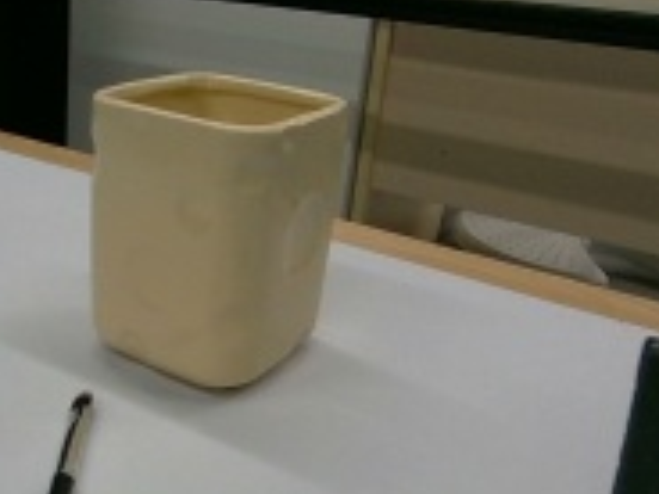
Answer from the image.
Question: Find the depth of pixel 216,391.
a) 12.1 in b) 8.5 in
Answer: a

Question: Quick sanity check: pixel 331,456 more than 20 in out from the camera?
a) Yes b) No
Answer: b

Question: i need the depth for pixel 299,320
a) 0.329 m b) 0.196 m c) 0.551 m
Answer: a

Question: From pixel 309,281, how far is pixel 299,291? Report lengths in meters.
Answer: 0.009 m

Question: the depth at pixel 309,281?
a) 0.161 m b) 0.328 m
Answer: b

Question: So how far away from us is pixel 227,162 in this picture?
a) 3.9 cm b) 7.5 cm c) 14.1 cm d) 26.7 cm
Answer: d

